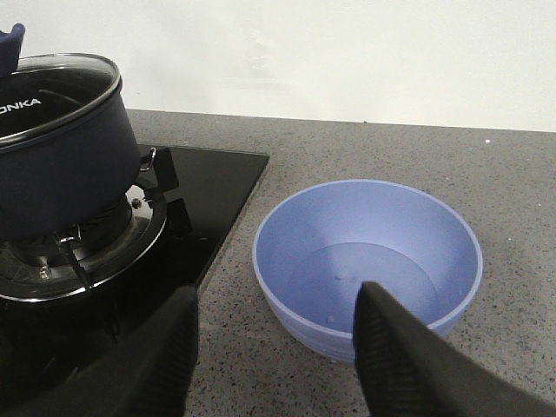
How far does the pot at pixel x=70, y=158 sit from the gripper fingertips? 10.0 in away.
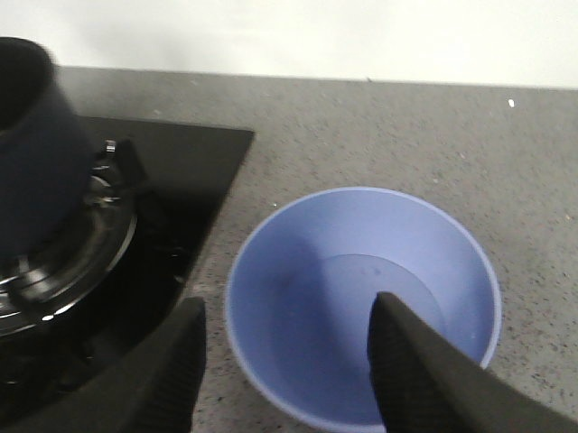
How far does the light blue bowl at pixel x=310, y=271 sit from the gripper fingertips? 7.9 in away.
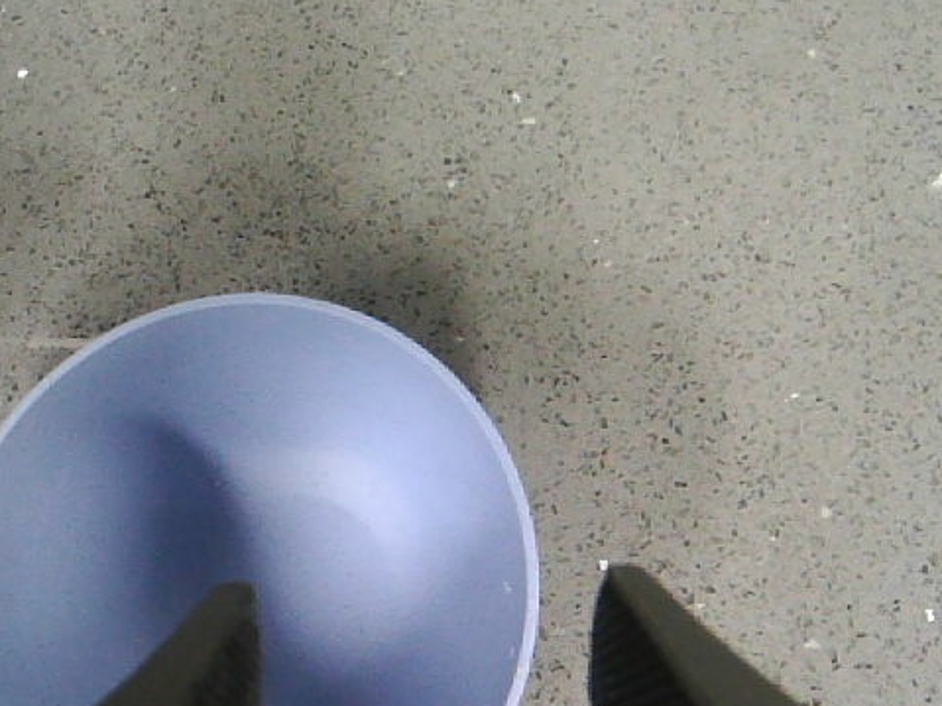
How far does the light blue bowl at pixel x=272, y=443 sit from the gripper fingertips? 7.4 in away.
